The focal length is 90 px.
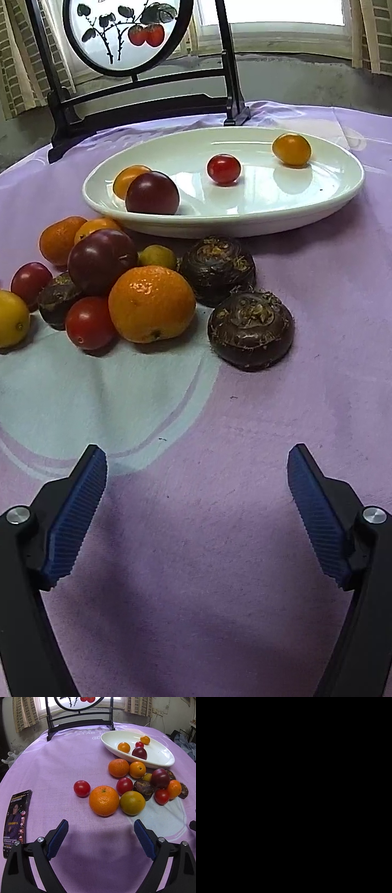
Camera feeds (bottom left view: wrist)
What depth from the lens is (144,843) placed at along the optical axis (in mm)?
76

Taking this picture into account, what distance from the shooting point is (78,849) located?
0.11m

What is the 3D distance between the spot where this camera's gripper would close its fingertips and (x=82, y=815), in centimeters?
3.4

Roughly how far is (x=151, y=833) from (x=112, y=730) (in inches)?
19.04

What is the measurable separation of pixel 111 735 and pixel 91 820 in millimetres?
311

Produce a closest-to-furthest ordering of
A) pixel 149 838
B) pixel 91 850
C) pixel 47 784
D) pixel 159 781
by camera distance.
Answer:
pixel 149 838, pixel 91 850, pixel 159 781, pixel 47 784

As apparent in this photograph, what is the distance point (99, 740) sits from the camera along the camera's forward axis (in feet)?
1.02

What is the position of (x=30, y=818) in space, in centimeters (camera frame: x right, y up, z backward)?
(-13.3, -4.4, -14.0)

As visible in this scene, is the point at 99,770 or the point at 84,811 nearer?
the point at 84,811

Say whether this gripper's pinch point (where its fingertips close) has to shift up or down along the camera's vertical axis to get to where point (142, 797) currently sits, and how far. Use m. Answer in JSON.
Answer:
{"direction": "up", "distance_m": 0.034}

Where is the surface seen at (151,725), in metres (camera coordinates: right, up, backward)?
(0.696, 0.933, -0.809)

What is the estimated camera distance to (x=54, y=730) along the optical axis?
0.40 m

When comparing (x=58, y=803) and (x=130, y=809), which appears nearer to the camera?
(x=130, y=809)

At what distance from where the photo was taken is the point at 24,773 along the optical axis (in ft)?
0.70

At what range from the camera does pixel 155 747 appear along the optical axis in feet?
0.94

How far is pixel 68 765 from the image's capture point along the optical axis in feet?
0.72

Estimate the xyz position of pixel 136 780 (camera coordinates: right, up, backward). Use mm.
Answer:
(84, 32, -189)

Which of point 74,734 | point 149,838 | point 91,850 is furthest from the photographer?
point 74,734

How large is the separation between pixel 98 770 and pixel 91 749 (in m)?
0.11

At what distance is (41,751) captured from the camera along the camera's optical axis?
0.925 feet

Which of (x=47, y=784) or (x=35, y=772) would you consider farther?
(x=35, y=772)

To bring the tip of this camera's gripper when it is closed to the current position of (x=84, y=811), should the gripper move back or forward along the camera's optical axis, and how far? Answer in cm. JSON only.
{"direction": "forward", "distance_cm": 2.0}

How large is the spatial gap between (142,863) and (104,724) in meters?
0.58

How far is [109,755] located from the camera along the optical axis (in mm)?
244

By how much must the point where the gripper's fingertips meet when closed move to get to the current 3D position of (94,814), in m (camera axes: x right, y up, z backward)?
(-0.009, 0.006, -0.017)

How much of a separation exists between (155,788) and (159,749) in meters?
0.24
